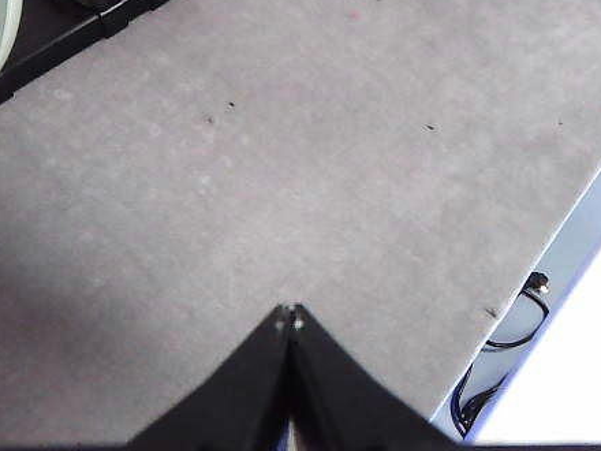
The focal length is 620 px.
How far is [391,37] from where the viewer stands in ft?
1.806

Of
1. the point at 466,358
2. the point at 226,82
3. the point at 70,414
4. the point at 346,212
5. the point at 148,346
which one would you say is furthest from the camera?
the point at 226,82

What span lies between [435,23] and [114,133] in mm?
313

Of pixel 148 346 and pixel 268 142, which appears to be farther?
pixel 268 142

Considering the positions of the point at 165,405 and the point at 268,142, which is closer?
the point at 165,405

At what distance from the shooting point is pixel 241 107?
1.569 feet

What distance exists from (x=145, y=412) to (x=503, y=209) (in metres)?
0.300

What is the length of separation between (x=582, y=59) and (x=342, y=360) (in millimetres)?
580

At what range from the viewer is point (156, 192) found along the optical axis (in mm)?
427

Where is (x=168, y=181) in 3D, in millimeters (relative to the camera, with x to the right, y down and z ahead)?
(-93, -31, 433)

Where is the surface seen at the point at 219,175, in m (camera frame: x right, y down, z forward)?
(-0.059, -0.036, 0.444)

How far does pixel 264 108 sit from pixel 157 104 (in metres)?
0.082

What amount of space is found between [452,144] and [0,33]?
33.8 centimetres

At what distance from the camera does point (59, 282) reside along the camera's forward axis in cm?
38.3

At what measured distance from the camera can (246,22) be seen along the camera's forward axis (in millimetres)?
524

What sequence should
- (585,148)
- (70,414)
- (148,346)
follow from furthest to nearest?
(585,148)
(148,346)
(70,414)

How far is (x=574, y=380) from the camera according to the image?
1.416ft

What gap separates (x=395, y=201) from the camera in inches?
18.38

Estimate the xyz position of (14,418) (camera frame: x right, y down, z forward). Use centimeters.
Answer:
(-15.7, 10.6, 34.5)

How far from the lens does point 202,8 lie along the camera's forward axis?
521 millimetres

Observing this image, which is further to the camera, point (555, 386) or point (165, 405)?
point (555, 386)

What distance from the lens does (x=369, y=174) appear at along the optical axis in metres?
0.473

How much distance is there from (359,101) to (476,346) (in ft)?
0.696
